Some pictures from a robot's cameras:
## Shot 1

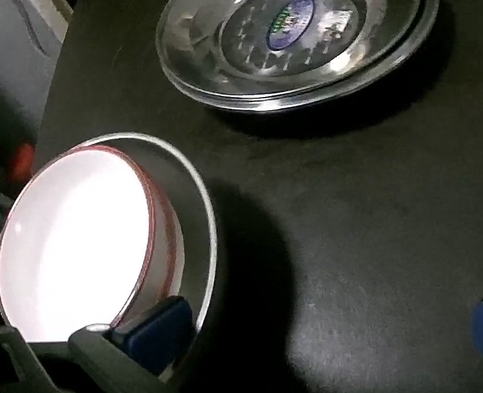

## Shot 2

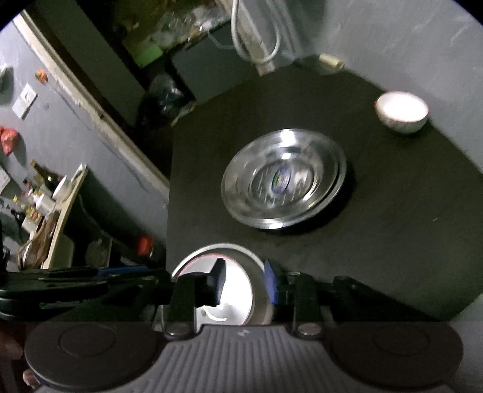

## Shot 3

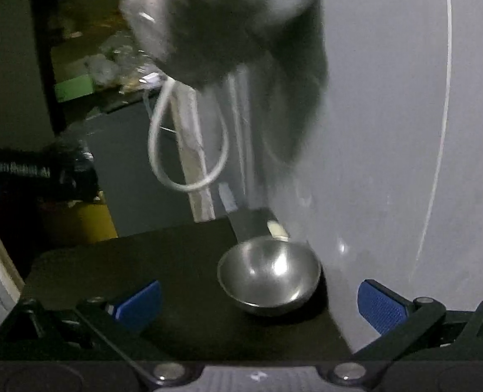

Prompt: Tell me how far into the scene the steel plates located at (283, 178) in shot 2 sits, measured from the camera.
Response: 306 millimetres.

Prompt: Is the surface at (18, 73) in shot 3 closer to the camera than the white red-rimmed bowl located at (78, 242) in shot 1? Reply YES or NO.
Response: NO.

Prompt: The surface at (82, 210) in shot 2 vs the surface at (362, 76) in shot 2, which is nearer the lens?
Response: The surface at (362, 76) in shot 2.

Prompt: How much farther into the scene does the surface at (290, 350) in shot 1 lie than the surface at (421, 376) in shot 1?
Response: 25 millimetres.

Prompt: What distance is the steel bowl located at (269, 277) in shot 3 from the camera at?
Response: 386 millimetres.

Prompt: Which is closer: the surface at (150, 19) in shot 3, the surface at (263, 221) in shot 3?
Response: The surface at (150, 19) in shot 3.

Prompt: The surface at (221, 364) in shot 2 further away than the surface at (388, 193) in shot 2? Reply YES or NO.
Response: NO.

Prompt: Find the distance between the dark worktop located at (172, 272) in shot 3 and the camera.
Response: 451 millimetres.

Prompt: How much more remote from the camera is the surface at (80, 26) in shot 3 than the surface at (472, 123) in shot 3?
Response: 1408 millimetres.

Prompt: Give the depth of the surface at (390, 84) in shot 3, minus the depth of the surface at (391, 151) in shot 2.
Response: -96 millimetres.

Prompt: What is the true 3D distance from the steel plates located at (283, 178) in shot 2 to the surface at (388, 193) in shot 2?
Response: 144 millimetres.

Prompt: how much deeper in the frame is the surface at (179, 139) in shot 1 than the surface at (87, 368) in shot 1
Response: 173 millimetres.

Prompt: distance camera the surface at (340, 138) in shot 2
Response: 313 millimetres.

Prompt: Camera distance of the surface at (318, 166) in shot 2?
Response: 279 millimetres.

